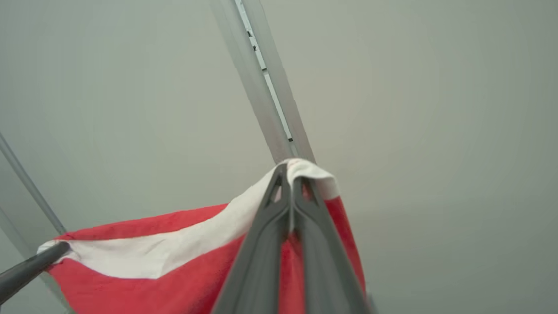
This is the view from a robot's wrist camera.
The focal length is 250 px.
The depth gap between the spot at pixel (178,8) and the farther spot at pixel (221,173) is 132 millimetres.
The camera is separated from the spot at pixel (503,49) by 292 millimetres.
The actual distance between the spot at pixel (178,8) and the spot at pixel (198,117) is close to 196 millimetres.
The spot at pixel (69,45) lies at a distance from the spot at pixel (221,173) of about 450 millimetres.
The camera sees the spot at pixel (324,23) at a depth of 354 millimetres.
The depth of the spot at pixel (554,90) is 289 millimetres.
